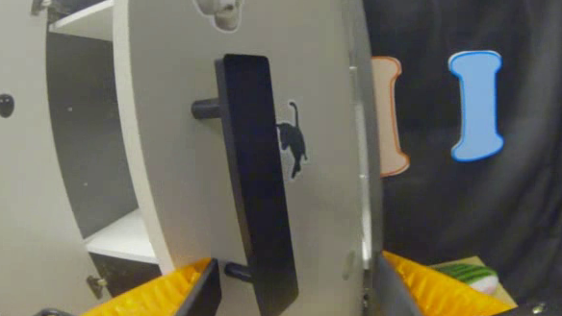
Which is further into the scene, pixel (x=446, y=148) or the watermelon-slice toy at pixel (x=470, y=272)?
pixel (x=446, y=148)

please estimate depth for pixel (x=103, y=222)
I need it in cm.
53.9 cm

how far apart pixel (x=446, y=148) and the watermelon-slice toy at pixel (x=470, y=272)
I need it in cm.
33.3 cm

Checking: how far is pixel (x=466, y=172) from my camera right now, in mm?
662 mm

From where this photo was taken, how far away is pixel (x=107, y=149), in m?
0.574 m

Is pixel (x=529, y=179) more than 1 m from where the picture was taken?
no

